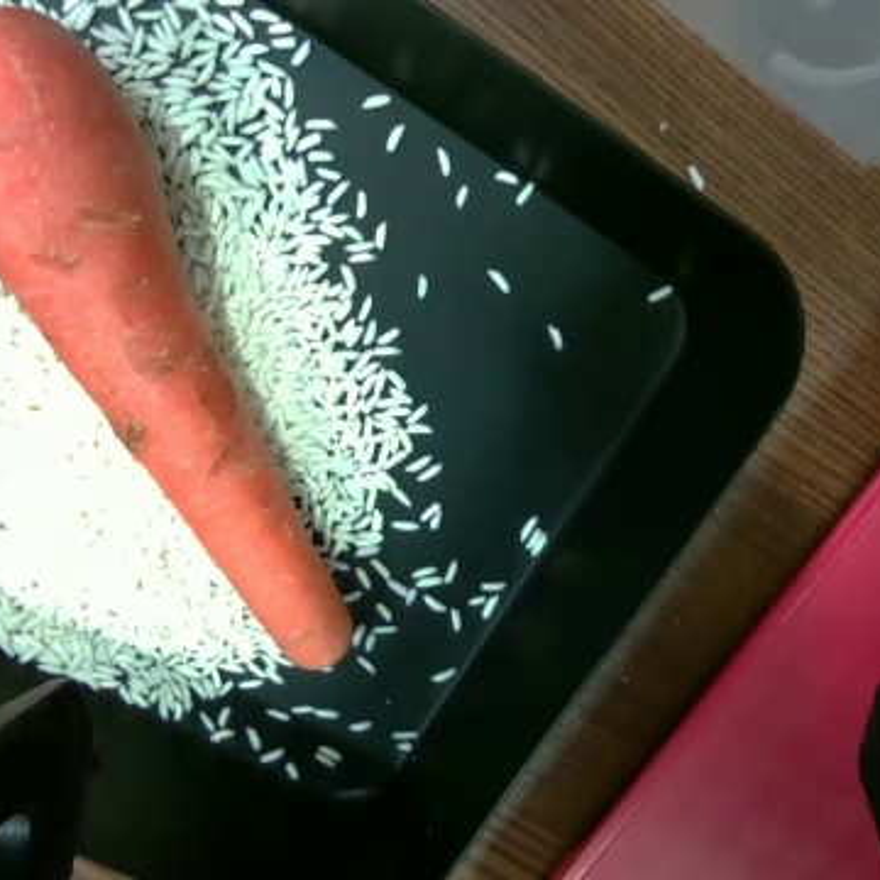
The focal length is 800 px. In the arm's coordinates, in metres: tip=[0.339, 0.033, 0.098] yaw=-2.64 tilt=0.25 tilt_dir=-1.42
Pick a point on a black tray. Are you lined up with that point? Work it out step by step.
Black tray: at (644, 414)
Spot straight below the gripper: (443, 486)
Error right in the picture ≈ 0.050 m
Error up in the picture ≈ 0.018 m
Picture right, in the arm's axes = (cos(yaw), sin(yaw)) = (cos(-2.64), sin(-2.64)) = (-0.877, -0.481)
Picture up, in the arm's axes = (-sin(yaw), cos(yaw)) = (0.481, -0.877)
Move = error right × picture right + error up × picture up = 0.050 × (-0.877, -0.481) + 0.018 × (0.481, -0.877) = (-0.035, -0.040) m
New position = tip + move = (0.339, 0.033) + (-0.035, -0.040) = (0.304, -0.007) m
Length of the move = √((-0.035)² + (-0.040)²) = 0.053 m
Lined up (within 0.02 m)? 0.053 ≥ 0.02, so no
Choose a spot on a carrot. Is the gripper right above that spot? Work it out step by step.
Carrot: at (35, 155)
Spot straight below the gripper: (443, 486)
Error right in the picture ≈ -0.073 m
Error up in the picture ≈ 0.073 m
Picture right, in the arm's axes = (cos(yaw), sin(yaw)) = (cos(-2.64), sin(-2.64)) = (-0.877, -0.481)
Picture up, in the arm's axes = (-sin(yaw), cos(yaw)) = (0.481, -0.877)
Move = error right × picture right + error up × picture up = -0.073 × (-0.877, -0.481) + 0.073 × (0.481, -0.877) = (0.099, -0.029) m
New position = tip + move = (0.339, 0.033) + (0.099, -0.029) = (0.438, 0.004) m
Length of the move = √(0.099² + (-0.029)²) = 0.103 m
Lined up (within 0.02 m)? 0.103 ≥ 0.02, so no
